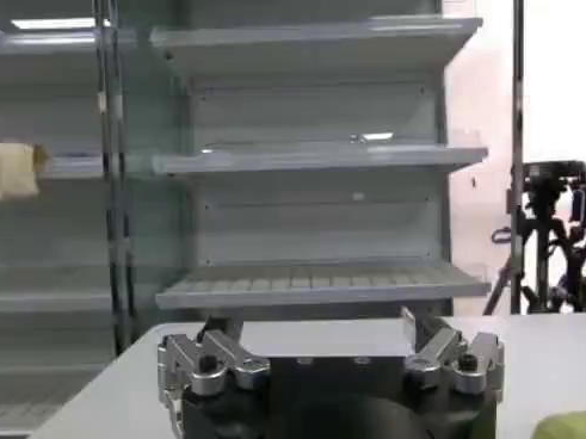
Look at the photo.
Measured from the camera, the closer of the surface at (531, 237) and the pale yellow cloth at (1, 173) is the pale yellow cloth at (1, 173).
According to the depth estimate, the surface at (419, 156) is 1.03 metres from the camera.
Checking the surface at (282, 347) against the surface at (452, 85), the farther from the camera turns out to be the surface at (452, 85).
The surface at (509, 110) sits 1.46 metres from the camera.
